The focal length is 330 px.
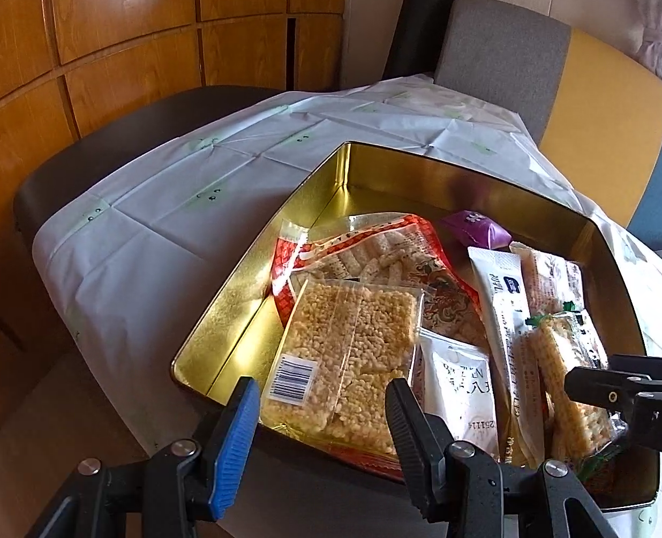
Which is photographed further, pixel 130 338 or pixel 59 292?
pixel 59 292

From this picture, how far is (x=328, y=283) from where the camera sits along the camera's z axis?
0.205 meters

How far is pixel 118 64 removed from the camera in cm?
50.8

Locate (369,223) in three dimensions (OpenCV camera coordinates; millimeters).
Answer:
(31, -37, 265)

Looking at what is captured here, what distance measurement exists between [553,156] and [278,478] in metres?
1.034

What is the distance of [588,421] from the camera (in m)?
0.126

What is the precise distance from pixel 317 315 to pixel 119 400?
0.148 meters

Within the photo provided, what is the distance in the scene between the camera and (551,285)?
0.212 m

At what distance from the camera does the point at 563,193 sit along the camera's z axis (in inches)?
15.29

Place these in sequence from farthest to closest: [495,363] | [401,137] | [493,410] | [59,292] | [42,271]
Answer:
[401,137]
[42,271]
[59,292]
[495,363]
[493,410]

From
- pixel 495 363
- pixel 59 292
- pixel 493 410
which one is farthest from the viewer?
pixel 59 292

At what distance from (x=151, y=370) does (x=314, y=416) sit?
0.116 meters

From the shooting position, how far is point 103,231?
0.897 feet

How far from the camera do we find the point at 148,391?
17.6 centimetres

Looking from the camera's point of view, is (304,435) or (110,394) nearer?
(304,435)

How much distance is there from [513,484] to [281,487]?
12.4cm

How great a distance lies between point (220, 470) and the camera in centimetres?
6.6

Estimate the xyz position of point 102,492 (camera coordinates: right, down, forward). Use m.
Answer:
(-0.054, 0.051, 0.050)

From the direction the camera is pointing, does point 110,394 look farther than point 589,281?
No

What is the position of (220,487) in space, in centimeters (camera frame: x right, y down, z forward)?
(-2.6, 5.2, 6.3)

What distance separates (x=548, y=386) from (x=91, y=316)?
325mm

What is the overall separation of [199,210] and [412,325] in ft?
0.751

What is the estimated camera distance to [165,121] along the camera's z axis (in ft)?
1.637
